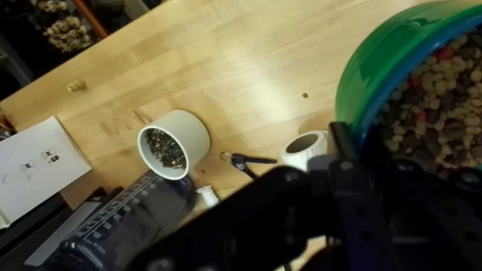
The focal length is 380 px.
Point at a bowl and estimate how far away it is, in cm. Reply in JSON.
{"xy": [178, 124], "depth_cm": 50.2}
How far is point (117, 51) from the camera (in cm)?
54.0
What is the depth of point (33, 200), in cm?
60.0
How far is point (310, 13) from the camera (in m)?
0.40
